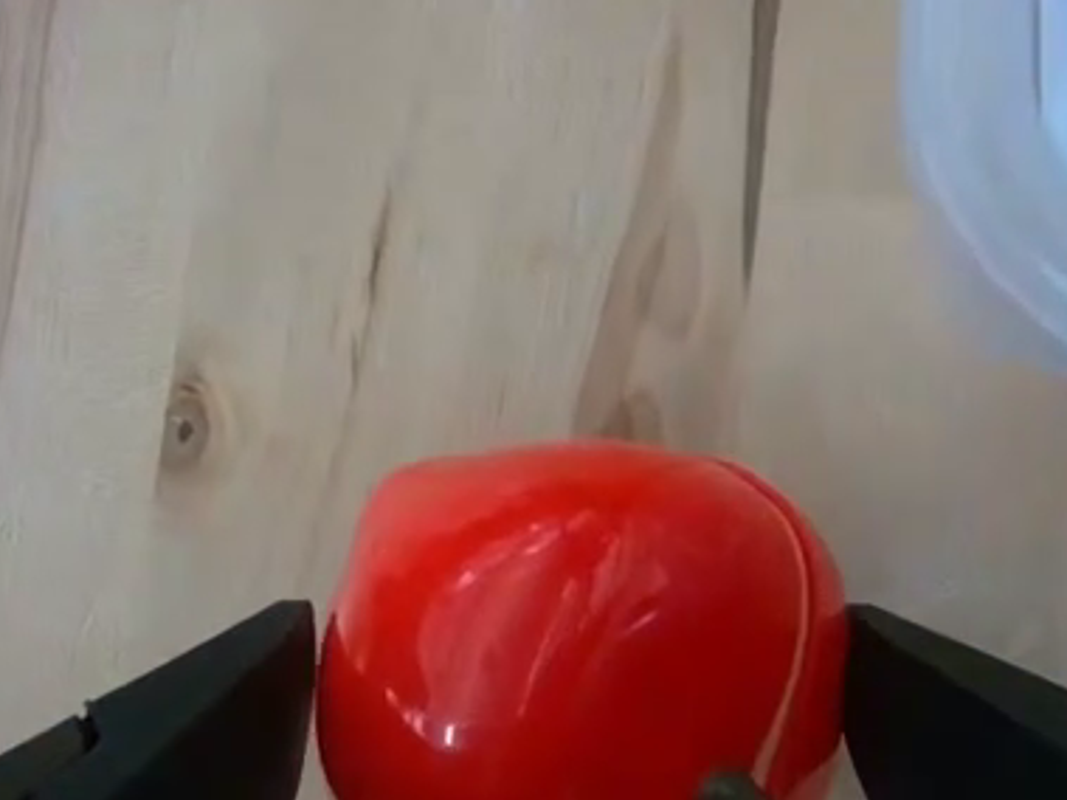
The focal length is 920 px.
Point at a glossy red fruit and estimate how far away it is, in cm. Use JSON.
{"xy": [586, 626], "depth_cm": 8.3}
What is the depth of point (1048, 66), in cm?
12.5
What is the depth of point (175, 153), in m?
0.149
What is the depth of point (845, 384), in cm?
12.7
